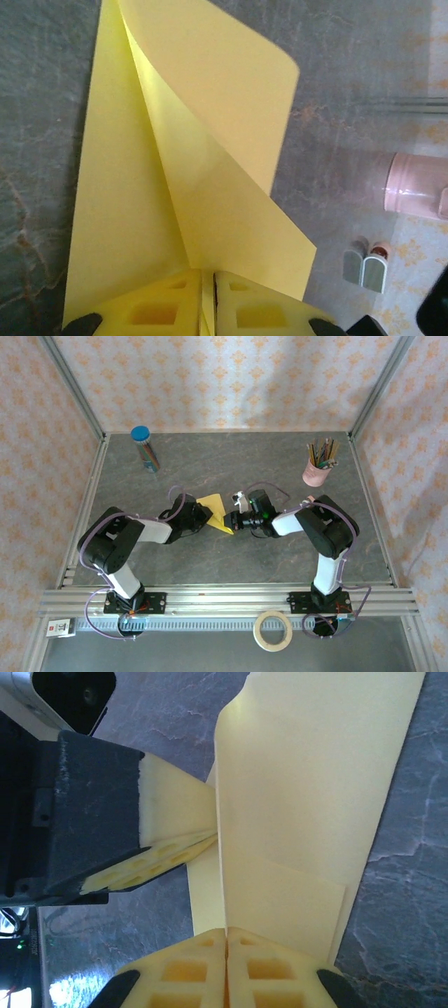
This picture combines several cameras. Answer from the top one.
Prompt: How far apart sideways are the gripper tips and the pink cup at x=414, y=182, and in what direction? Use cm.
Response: right: 28.0 cm

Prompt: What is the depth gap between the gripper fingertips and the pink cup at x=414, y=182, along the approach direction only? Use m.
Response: about 0.290 m

